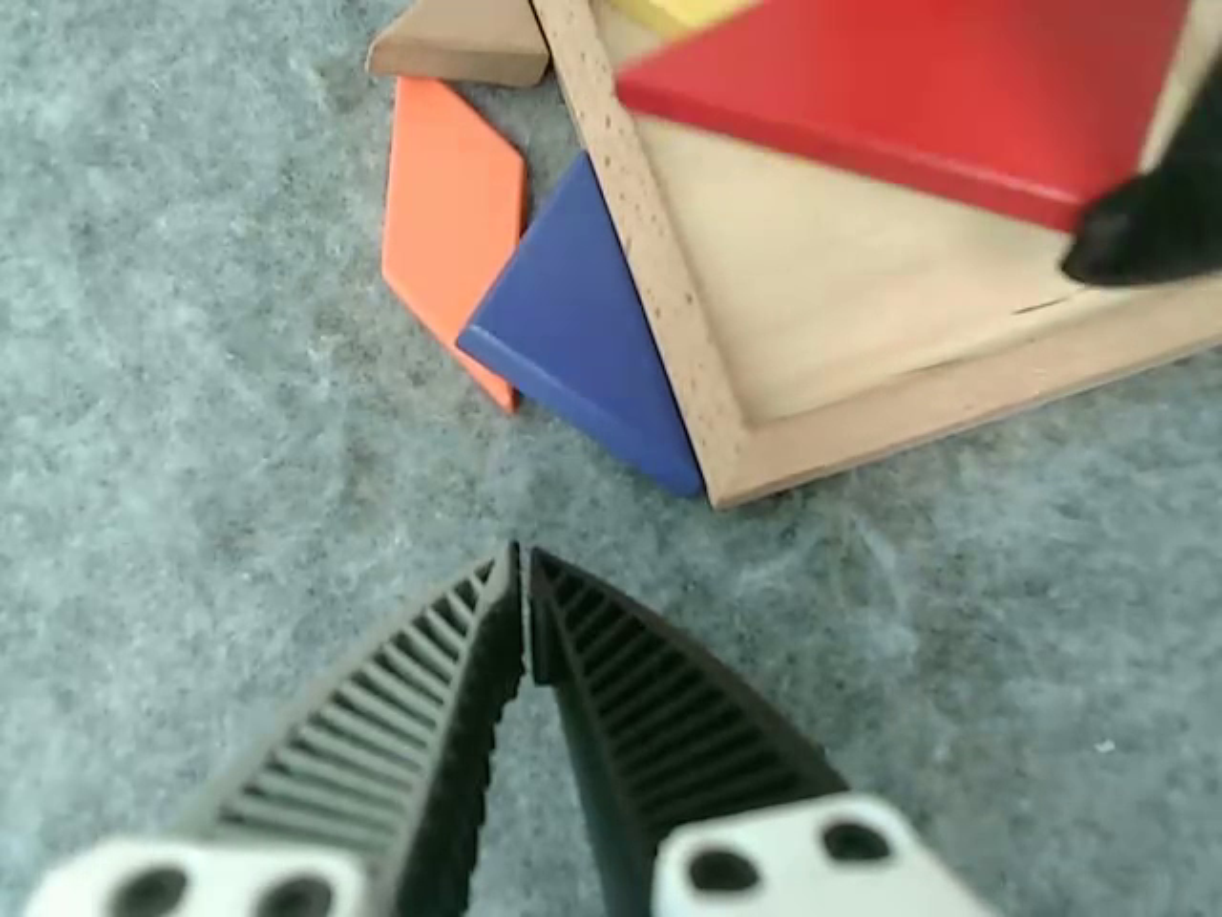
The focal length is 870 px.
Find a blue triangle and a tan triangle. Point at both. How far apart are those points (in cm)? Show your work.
Blue triangle: pixel (575, 316), depth ≈ 13.5 cm
Tan triangle: pixel (463, 39), depth ≈ 15.1 cm
Gap in the image plane ≈ 5.4 cm
Depth gap = 15.1 - 13.5 = 1.6 cm
Total distance = √(gap in the image plane² + depth gap²) = √(5.4² + 1.6²) = 5.6 cm
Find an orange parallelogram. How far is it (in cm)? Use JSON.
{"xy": [449, 201], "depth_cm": 14.9}
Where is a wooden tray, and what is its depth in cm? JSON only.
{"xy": [669, 325], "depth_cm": 13.3}
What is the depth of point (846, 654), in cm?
13.3
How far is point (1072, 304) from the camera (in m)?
0.138
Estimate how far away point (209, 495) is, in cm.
14.2
